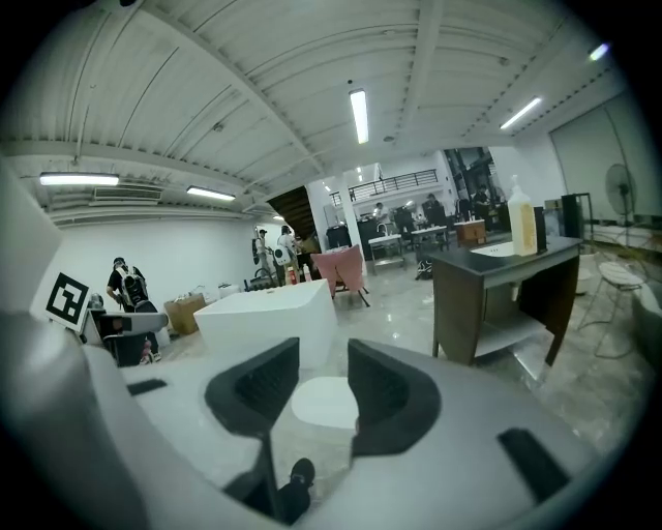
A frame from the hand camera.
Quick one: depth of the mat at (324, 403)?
About 0.775 meters from the camera.
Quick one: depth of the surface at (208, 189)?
About 2.366 meters from the camera.
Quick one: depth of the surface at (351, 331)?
About 1.524 meters from the camera.
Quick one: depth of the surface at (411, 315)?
About 1.489 meters from the camera.
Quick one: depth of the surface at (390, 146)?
About 2.960 meters from the camera.
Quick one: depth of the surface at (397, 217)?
About 3.720 meters from the camera.
